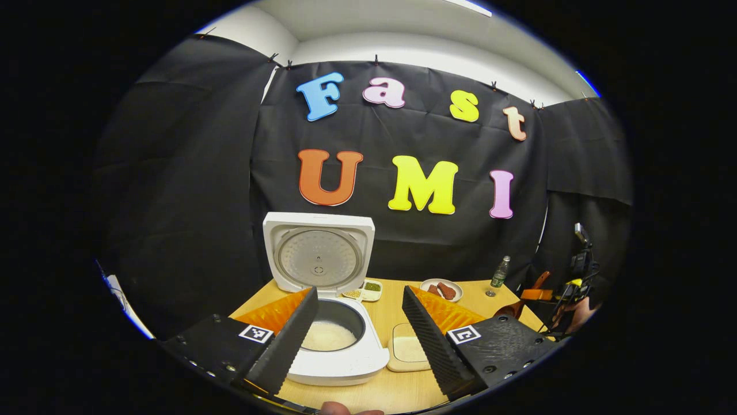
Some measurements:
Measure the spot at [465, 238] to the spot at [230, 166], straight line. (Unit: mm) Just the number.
1190
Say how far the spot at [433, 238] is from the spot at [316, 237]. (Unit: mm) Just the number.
665
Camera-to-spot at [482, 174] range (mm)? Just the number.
790
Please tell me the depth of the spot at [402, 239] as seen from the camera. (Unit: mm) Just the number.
862
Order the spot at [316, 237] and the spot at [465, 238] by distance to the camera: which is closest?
spot at [316, 237]
